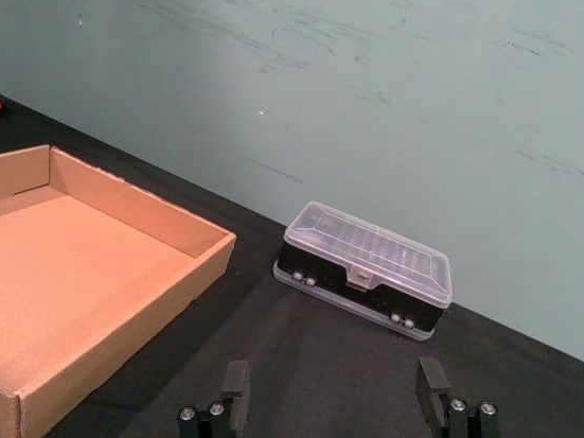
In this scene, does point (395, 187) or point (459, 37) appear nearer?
point (459, 37)

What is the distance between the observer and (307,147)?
72.3cm

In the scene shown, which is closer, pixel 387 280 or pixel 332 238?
pixel 387 280

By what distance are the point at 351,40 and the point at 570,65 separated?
304 mm

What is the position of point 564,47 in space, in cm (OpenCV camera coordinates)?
(36.3, -22.9, 54.6)

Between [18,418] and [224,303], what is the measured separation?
0.168 meters

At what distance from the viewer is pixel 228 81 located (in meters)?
0.734

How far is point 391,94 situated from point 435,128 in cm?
8.5

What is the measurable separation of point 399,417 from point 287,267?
153 mm

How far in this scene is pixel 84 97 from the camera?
33.73 inches

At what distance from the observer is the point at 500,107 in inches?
23.45

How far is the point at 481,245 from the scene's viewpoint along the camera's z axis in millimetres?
669

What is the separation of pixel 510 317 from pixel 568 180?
245 millimetres

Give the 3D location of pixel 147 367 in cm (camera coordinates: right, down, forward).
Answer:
(-8.9, 9.2, 25.8)

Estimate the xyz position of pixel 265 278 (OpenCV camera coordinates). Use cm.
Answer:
(-2.4, 5.4, 38.2)

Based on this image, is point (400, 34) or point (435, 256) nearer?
point (435, 256)

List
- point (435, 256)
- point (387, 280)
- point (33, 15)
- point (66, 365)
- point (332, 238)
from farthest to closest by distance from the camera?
point (33, 15), point (435, 256), point (332, 238), point (387, 280), point (66, 365)

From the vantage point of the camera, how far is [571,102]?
1.844ft

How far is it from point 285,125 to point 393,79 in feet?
0.640

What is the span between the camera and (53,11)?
2.676ft

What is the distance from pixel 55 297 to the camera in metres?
0.284

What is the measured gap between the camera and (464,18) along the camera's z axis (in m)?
0.577

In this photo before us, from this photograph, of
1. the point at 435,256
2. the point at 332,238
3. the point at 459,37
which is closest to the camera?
the point at 332,238
